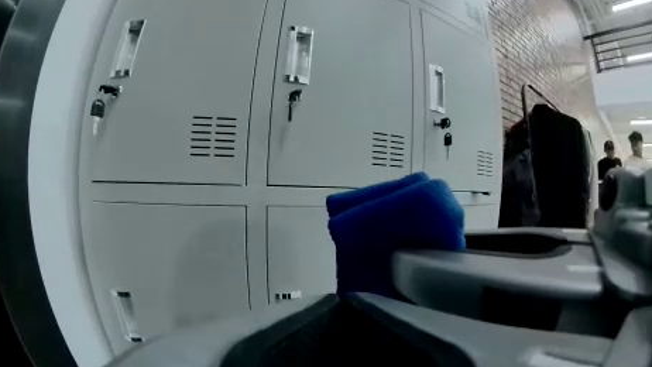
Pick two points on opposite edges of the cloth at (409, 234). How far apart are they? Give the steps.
Actual span ≈ 7.5 cm
Edge pixels: (336, 254), (463, 221)
Apparent span = sqrt((463 - 336)^2 + (254 - 221)^2) = 131 px
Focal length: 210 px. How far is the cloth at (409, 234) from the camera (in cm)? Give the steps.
Distance from the camera = focal length * actual span / apparent span = 210 * 7.5 / 131 = 12.0 cm
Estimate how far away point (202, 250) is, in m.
0.28
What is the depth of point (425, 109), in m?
0.40
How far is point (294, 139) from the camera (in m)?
0.32
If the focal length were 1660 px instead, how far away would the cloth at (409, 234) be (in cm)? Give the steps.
Distance from the camera = focal length * actual span / apparent span = 1660 * 7.5 / 131 = 95.0 cm
